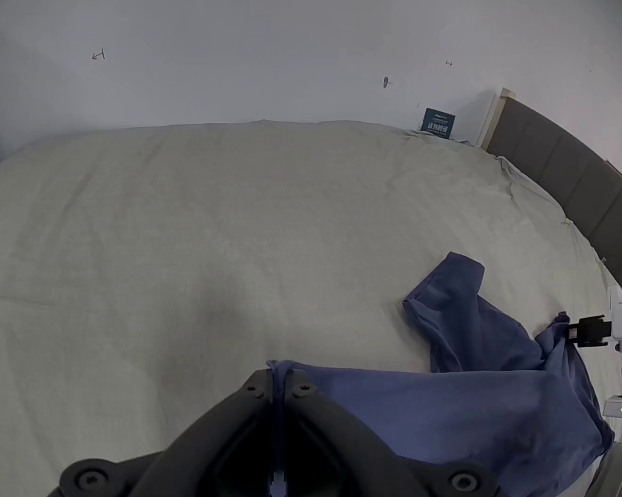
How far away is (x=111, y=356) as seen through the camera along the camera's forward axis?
0.209 metres

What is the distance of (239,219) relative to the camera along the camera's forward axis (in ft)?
1.316

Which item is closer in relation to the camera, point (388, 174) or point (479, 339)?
point (479, 339)

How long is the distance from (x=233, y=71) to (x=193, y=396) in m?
0.873

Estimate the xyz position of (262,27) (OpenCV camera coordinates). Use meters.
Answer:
(-0.125, -0.684, 0.626)

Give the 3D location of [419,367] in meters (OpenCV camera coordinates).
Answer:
(0.131, 0.137, 0.277)

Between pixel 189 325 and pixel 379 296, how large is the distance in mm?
236

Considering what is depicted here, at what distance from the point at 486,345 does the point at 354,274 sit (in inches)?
8.32

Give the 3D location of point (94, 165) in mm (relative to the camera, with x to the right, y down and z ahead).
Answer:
(-503, -204, 466)

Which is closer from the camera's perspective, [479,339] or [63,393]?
[63,393]

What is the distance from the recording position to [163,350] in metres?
0.232

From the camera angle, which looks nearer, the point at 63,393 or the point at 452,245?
the point at 63,393

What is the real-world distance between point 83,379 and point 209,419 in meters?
0.245

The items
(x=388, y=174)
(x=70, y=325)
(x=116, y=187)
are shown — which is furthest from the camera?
(x=388, y=174)

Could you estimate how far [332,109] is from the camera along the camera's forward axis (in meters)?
0.879

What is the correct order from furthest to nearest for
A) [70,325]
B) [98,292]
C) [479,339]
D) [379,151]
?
[379,151]
[479,339]
[98,292]
[70,325]

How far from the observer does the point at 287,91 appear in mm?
796

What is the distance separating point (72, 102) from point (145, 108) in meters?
0.287

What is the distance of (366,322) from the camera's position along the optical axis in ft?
1.014

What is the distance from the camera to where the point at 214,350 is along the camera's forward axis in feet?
0.810

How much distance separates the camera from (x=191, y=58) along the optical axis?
2.068 ft

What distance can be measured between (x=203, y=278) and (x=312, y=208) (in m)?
0.227

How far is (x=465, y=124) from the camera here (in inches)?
41.24
